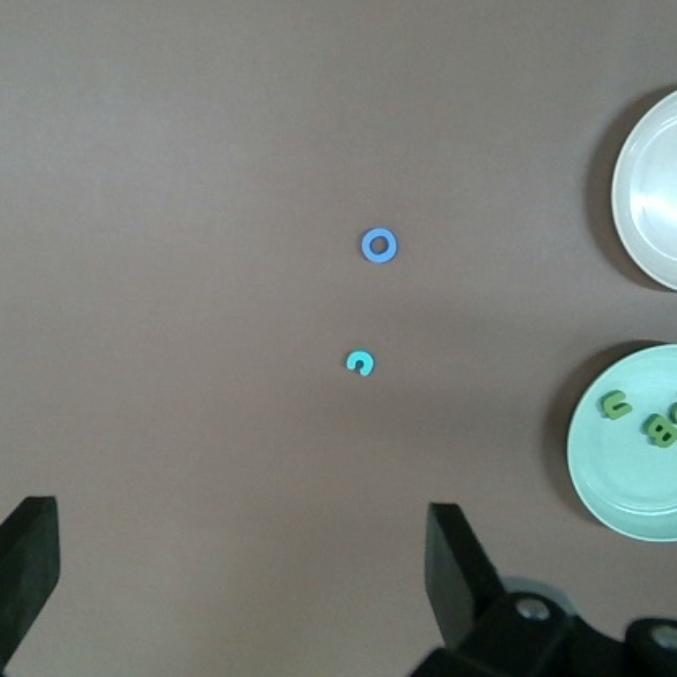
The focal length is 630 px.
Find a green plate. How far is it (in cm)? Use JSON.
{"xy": [656, 482], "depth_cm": 62.4}
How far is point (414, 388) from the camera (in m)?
0.618
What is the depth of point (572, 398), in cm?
61.9
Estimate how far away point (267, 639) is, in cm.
65.0
